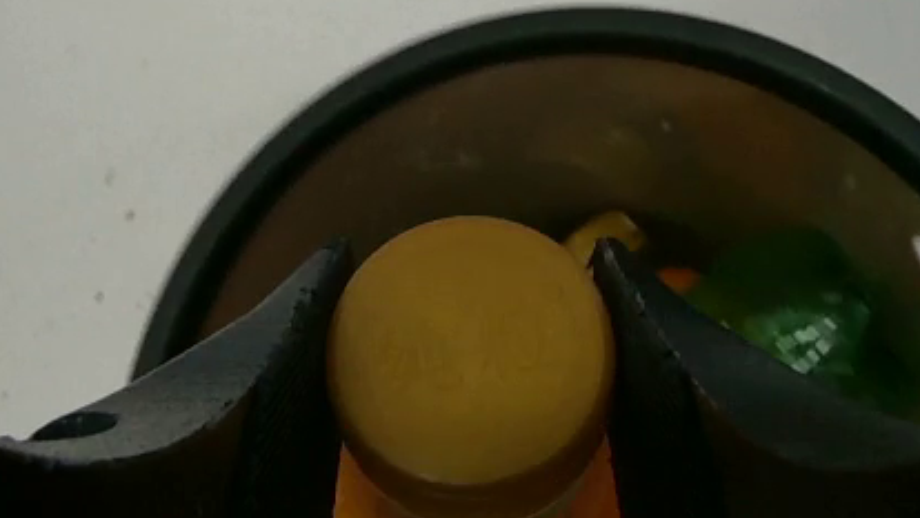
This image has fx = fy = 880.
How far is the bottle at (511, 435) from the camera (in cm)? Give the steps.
Real size: about 3.4 cm
Edge pixels: (345, 440), (602, 433)
Size in the image = sqrt((602 - 345)^2 + (440 - 433)^2) = 257 px
Depth = focal length * real size / size in the image = 880 * 3.4 / 257 = 11.6 cm
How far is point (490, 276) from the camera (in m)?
0.122
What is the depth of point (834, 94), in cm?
17.6
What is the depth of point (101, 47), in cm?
51.1
